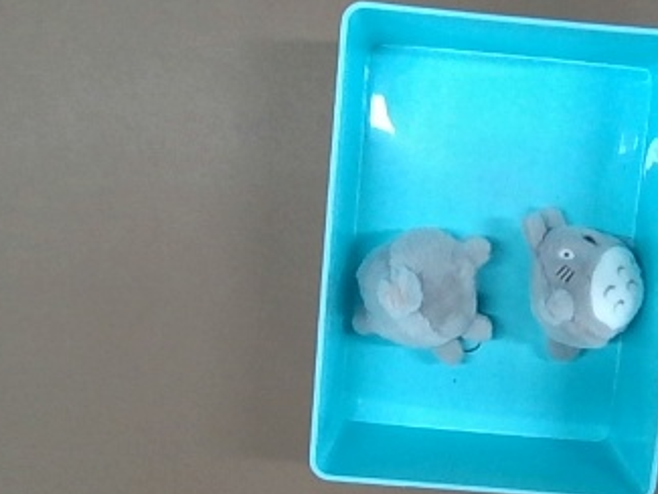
1. I'm checking: the spot at (434, 474) further than 1000 millimetres from the camera? Reply YES or NO.
NO
2. Find the distance between the spot at (84, 183) and the spot at (108, 335). [mm] Don't use digits.
one hundred twenty-two millimetres
3. What's the distance from my viewpoint to the spot at (517, 45) in mm? Don't use digits.
five hundred sixty-seven millimetres
4. what is distance of the spot at (108, 335) to the camera
[mm] Don't use digits.
six hundred fifty-six millimetres
5. Find the real distance, not the image one, between the spot at (434, 474) and the spot at (517, 45). [mm] Don't use digits.
three hundred seventeen millimetres
6. Find the depth of the spot at (383, 393). [mm] Don't use digits.
six hundred thirty-six millimetres
7. For this image, determine the depth of the spot at (260, 160). [mm] Don't use digits.
six hundred twenty-nine millimetres
8. Distance of the spot at (31, 292) from the lens in mm? Don't use digits.
six hundred sixty millimetres
